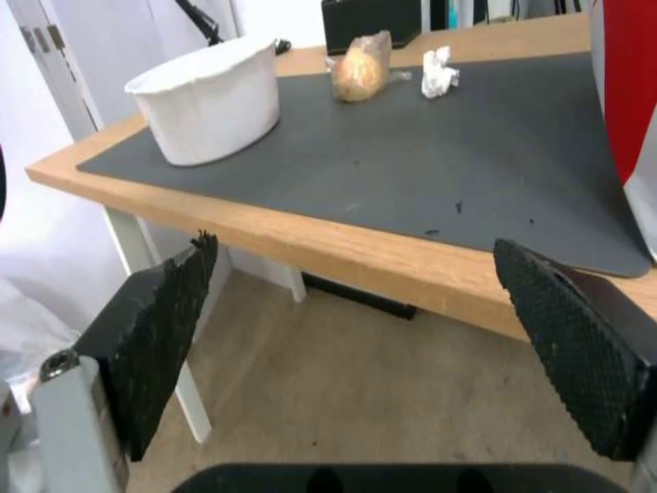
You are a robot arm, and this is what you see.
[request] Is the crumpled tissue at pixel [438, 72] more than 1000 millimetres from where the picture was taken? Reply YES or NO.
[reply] NO
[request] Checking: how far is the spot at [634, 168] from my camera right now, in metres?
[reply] about 0.215 metres
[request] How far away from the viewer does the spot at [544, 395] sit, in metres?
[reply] about 0.998 metres
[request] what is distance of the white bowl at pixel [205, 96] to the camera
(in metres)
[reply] about 0.421 metres
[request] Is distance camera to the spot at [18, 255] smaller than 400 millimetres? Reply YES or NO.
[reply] NO
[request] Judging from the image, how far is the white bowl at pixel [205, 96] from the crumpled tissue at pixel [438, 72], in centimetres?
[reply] about 31.6 centimetres
